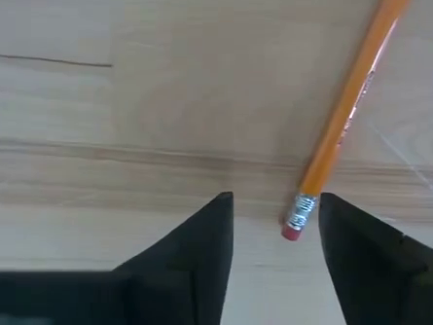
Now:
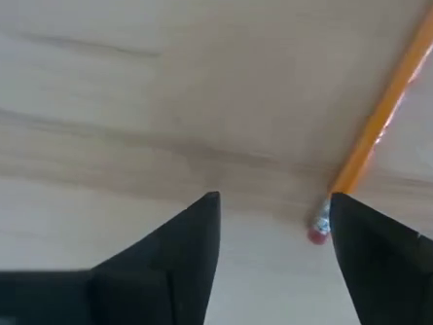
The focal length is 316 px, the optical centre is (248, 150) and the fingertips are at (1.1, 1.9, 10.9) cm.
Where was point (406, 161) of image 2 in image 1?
[372, 150]
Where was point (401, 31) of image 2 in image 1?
[356, 24]
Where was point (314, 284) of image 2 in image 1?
[294, 281]
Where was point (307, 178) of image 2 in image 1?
[277, 175]
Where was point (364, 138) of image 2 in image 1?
[330, 132]
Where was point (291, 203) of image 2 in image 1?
[264, 202]
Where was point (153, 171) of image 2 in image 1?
[128, 183]
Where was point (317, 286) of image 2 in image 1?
[296, 283]
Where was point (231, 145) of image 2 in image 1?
[199, 149]
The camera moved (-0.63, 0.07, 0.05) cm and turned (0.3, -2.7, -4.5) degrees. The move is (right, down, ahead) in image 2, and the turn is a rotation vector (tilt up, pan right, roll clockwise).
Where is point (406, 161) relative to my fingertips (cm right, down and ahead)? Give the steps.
In image 1: (372, 150)
Lens distortion: small
Without the rotation = (372, 150) rotated by (-0.3, 2.7, 4.5) degrees = (389, 162)
Disparity in x = 389 - 406 = -17 px
Pixels from centre = 389 - 248 = 141 px
Depth = (focal length * move right - pixels from centre * move ahead) / disparity = (316 * (-0.63) - 141 * 0.05) / (-17) = (-199.08 - 7.05) / (-17) = -206.13 / (-17) = 12.1 cm
Right of the camera = (x - centre x) * depth / focal length = (406 - 248) * 12.1 / 316 = 6.0 cm
Down from the camera = (y - centre y) * depth / focal length = (161 - 150) * 12.1 / 316 = 0.4 cm
From the fingertips = (right, down, depth) - fingertips = (6.0, 0.4, 12.1) - (1.1, 1.9, 10.9) = (4.9, -1.5, 1.2) cm
Between the fingers? no
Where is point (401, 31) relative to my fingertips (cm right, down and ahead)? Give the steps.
In image 1: (356, 24)
Lens distortion: small
Without the rotation = (356, 24) rotated by (-0.3, 2.7, 4.5) degrees = (382, 33)
Disparity in x = 382 - 401 = -19 px
Pixels from centre = 382 - 248 = 134 px
Depth = (focal length * move right - pixels from centre * move ahead) / disparity = (316 * (-0.63) - 134 * 0.05) / (-19) = (-199.08 - 6.7) / (-19) = -205.78 / (-19) = 10.8 cm
Right of the camera = (x - centre x) * depth / focal length = (401 - 248) * 10.8 / 316 = 5.2 cm
Down from the camera = (y - centre y) * depth / focal length = (31 - 150) * 10.8 / 316 = -4.1 cm
From the fingertips = (right, down, depth) - fingertips = (5.2, -4.1, 10.8) - (1.1, 1.9, 10.9) = (4.1, -6.0, -0.1) cm
Between the fingers? no
